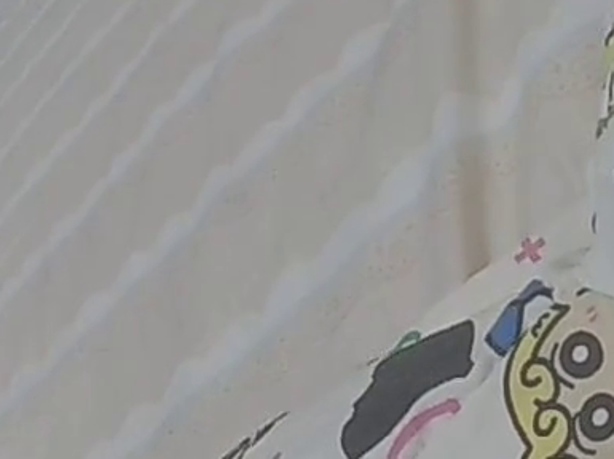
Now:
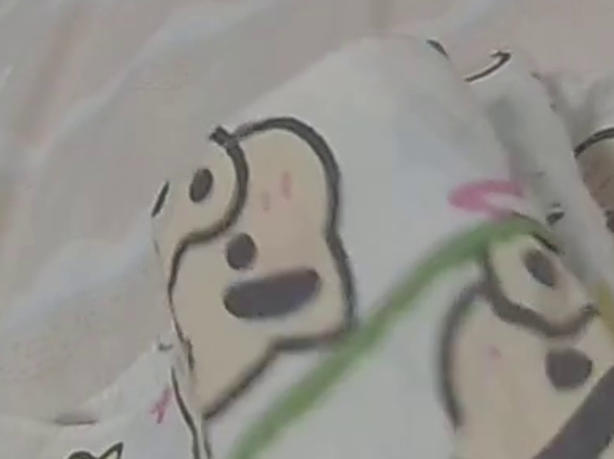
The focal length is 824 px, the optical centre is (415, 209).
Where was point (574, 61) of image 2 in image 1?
out of view
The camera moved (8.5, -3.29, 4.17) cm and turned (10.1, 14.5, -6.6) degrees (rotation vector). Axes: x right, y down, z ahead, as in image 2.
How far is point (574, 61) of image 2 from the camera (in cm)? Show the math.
Same point in image 1: out of view, so can't triangulate
Depth by eye ~ 18.9 cm
